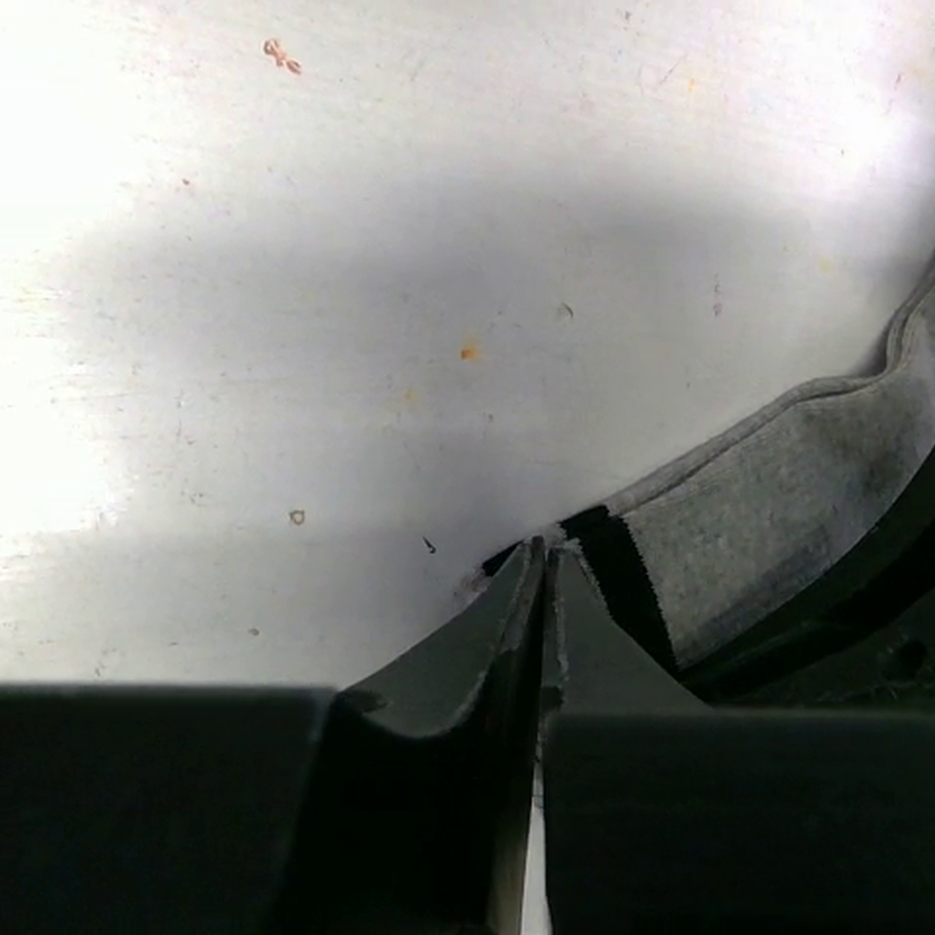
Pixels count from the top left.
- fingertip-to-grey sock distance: 42 mm
